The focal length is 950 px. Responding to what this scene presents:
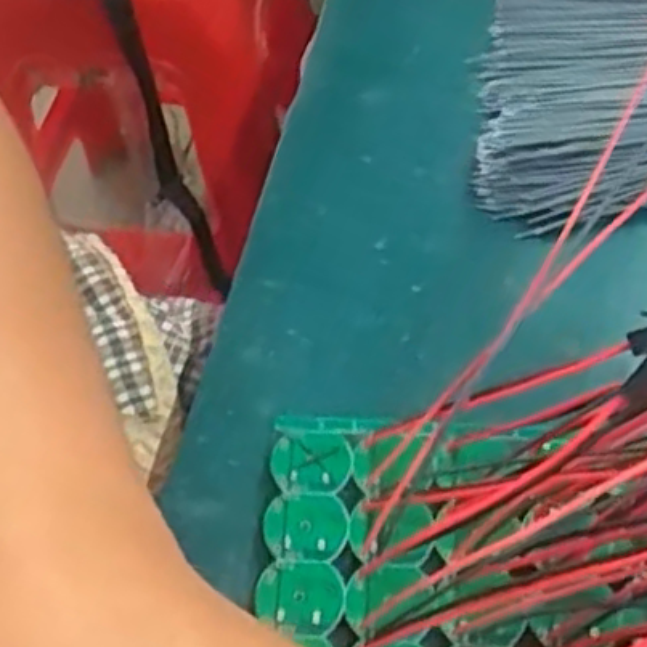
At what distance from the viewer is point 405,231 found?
1.056ft

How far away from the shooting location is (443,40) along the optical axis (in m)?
0.38

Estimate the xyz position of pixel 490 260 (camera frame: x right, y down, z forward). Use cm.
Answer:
(5.5, -2.1, 31.2)

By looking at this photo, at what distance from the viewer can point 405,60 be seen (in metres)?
0.37

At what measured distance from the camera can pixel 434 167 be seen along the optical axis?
13.28 inches

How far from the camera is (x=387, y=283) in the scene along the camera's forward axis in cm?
30.7

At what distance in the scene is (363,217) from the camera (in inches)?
12.88

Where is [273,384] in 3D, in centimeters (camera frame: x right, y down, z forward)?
(-1.5, 1.8, 28.3)

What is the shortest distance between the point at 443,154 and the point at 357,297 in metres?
0.07

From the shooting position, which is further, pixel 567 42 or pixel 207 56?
pixel 207 56

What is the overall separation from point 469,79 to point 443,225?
0.08 meters

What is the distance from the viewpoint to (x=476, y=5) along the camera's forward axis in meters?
0.39

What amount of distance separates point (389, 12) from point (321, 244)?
0.431 ft

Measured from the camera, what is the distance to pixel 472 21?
1.259 ft

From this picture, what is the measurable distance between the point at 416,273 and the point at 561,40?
13.3 centimetres

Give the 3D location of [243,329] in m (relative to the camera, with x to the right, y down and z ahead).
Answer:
(-0.025, 0.002, 0.296)

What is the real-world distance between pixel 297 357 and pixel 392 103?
0.12 metres

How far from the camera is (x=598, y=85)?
13.78 inches

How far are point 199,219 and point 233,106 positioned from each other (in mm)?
150
